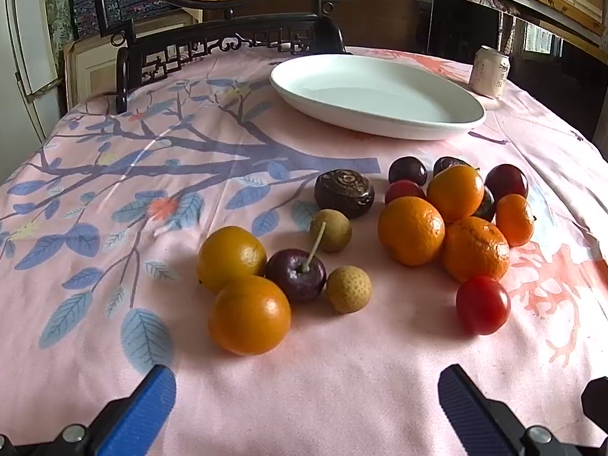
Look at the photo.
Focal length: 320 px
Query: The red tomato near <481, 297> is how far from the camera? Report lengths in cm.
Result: About 14.7 cm.
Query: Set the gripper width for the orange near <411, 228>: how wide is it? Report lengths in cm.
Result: About 3.9 cm.
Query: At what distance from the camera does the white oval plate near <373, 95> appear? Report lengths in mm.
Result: About 357 mm.
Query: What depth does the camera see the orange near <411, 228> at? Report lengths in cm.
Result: About 16.8 cm.
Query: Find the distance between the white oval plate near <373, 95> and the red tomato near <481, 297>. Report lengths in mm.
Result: About 316 mm.
